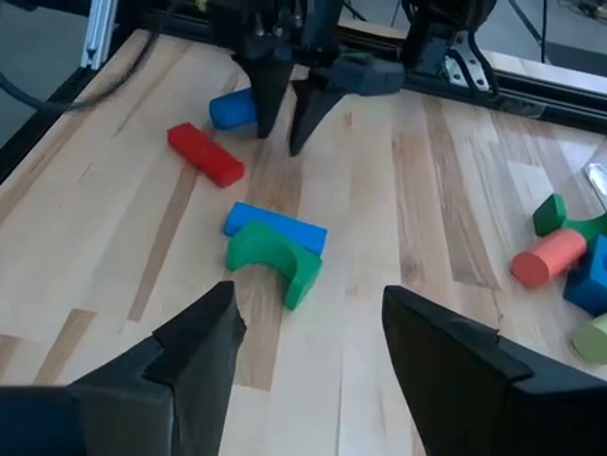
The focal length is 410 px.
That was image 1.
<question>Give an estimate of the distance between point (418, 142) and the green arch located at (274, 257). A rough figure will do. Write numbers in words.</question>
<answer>twenty-four centimetres</answer>
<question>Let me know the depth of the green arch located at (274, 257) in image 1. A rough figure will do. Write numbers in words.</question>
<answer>thirty centimetres</answer>
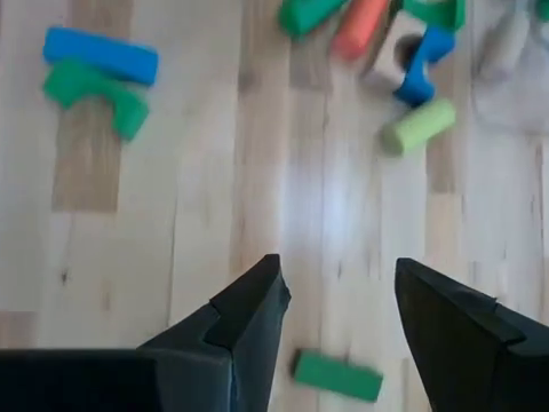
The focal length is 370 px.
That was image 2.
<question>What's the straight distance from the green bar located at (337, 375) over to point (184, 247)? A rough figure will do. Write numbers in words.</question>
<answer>sixteen centimetres</answer>
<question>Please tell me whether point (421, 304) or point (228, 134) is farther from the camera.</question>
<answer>point (228, 134)</answer>
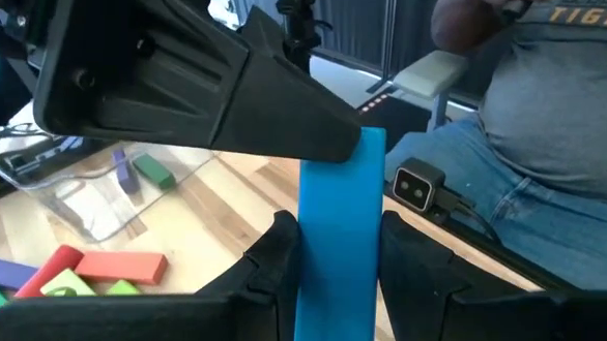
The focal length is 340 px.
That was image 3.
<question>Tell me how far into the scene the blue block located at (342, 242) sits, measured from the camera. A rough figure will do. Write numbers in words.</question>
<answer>nine centimetres</answer>
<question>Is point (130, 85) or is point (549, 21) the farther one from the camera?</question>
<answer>point (549, 21)</answer>
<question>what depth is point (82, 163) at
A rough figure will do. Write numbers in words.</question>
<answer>fifty-one centimetres</answer>
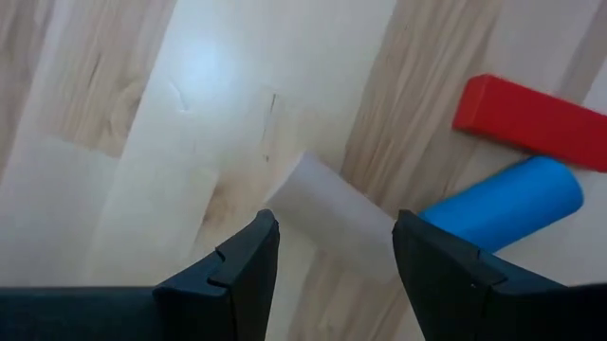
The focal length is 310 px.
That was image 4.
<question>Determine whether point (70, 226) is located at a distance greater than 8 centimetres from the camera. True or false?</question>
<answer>true</answer>
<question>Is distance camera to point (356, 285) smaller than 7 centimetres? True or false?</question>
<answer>false</answer>
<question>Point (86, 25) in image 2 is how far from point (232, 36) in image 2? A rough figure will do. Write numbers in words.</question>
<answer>eleven centimetres</answer>
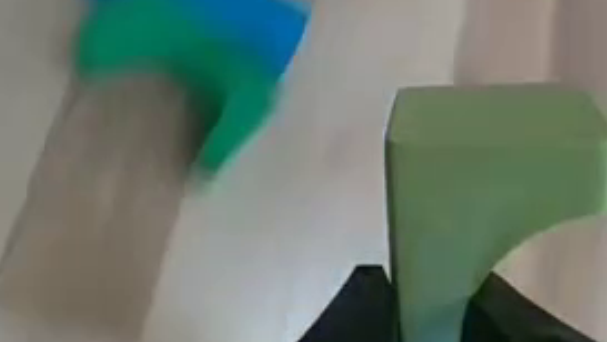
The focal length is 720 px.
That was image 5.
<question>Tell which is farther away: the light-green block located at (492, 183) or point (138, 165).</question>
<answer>point (138, 165)</answer>
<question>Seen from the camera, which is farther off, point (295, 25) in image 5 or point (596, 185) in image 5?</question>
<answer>point (295, 25) in image 5</answer>
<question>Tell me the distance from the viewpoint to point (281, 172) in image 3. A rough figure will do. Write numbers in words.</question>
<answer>forty-five centimetres</answer>
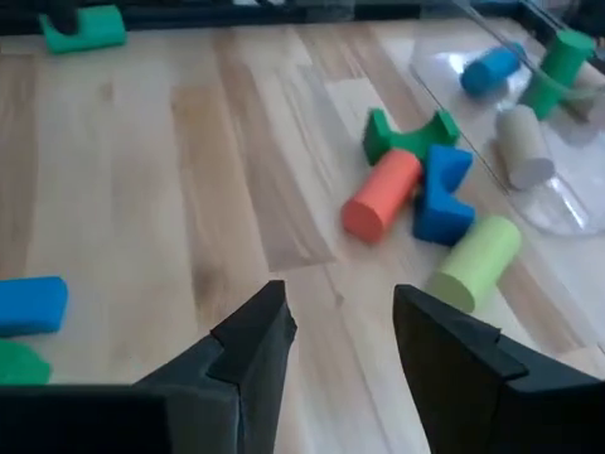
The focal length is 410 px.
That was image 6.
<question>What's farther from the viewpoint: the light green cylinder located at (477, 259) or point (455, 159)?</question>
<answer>point (455, 159)</answer>
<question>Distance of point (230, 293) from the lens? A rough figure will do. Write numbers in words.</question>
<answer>twenty-three centimetres</answer>
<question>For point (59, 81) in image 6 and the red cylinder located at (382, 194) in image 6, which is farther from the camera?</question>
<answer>point (59, 81) in image 6</answer>
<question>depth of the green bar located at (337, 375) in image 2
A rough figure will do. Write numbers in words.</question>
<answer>thirty centimetres</answer>
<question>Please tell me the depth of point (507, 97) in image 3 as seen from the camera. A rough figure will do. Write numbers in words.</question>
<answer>sixty-one centimetres</answer>
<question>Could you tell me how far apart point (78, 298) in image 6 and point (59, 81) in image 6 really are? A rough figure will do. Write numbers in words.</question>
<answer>twenty-one centimetres</answer>
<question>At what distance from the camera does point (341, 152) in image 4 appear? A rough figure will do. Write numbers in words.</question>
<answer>fourteen centimetres</answer>
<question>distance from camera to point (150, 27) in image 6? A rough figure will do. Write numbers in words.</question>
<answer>thirty-nine centimetres</answer>
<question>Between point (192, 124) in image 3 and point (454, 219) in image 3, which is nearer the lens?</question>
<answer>point (192, 124) in image 3</answer>
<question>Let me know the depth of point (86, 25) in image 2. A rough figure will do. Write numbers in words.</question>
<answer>thirty-one centimetres</answer>
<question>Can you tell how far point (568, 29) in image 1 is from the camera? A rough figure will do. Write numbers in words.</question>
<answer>three hundred fifty-two centimetres</answer>
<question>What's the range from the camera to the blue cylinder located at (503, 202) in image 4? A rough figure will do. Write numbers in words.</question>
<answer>thirteen centimetres</answer>
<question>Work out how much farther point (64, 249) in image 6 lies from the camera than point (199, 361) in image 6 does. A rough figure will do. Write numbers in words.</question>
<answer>seventeen centimetres</answer>
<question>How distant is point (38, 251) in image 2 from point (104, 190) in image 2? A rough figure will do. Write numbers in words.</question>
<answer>six centimetres</answer>
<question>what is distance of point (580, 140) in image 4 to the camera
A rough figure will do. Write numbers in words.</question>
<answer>fourteen centimetres</answer>
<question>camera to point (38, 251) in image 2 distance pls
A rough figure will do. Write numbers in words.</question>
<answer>twenty-nine centimetres</answer>
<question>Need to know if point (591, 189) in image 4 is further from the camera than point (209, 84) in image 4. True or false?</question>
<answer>true</answer>
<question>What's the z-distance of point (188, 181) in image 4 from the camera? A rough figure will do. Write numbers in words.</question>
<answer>fourteen centimetres</answer>
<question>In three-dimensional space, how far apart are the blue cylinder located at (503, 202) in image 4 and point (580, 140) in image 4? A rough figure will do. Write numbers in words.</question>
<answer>five centimetres</answer>
